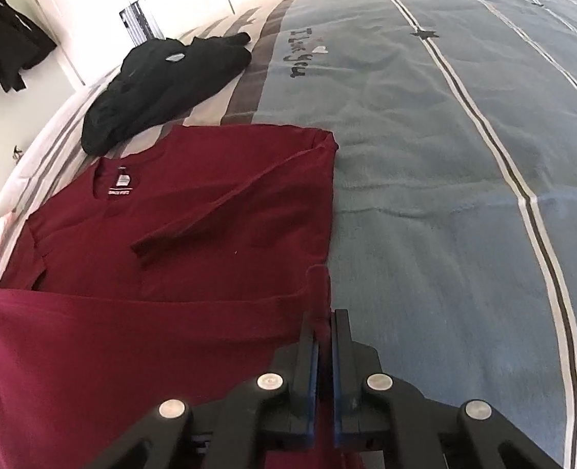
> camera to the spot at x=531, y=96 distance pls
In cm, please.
23.9
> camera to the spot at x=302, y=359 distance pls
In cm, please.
8.9
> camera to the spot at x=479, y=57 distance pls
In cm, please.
30.5
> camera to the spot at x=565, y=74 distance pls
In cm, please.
24.7
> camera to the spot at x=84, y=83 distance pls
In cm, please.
198.0
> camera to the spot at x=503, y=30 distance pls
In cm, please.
33.9
